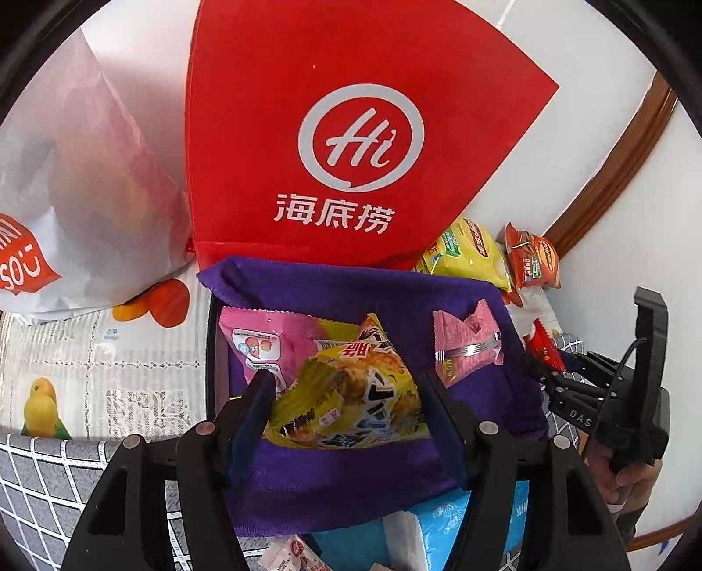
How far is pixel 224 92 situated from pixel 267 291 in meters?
0.169

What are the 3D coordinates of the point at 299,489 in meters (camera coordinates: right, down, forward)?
(-0.034, 0.135, 0.163)

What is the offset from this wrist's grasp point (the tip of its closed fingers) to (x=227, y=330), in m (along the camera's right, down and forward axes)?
(-0.070, -0.020, 0.017)

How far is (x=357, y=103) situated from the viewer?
0.126m

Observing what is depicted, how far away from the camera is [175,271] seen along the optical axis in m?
0.225

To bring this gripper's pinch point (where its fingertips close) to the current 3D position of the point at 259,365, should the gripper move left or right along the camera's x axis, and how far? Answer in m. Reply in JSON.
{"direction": "left", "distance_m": 0.049}

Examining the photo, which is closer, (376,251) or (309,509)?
(309,509)

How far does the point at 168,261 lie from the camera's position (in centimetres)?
20.5

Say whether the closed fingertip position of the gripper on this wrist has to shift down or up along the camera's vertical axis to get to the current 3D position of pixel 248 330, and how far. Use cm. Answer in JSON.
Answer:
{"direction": "up", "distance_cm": 2.0}

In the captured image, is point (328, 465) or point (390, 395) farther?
point (328, 465)

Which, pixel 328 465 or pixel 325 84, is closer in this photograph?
pixel 325 84

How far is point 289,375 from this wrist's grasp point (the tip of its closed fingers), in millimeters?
35

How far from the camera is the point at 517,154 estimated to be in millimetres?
311

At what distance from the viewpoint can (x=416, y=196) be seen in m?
0.200

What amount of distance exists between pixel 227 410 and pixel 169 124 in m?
0.278

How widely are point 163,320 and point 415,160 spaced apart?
0.797 ft

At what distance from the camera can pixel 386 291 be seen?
0.278 meters

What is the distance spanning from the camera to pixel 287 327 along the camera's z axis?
0.518 feet

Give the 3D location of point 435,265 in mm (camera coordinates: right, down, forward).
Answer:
(105, -46, 303)

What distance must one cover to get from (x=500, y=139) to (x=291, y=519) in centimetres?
30.1

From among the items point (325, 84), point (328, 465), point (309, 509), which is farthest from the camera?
point (328, 465)

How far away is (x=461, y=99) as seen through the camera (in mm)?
123

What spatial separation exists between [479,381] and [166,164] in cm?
42.0

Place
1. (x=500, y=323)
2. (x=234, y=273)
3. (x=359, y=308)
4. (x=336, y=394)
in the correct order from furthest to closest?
(x=500, y=323) → (x=359, y=308) → (x=234, y=273) → (x=336, y=394)

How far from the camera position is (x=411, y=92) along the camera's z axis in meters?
0.121

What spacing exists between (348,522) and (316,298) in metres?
0.192

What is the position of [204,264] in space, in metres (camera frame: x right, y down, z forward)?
(-0.126, -0.036, 0.215)
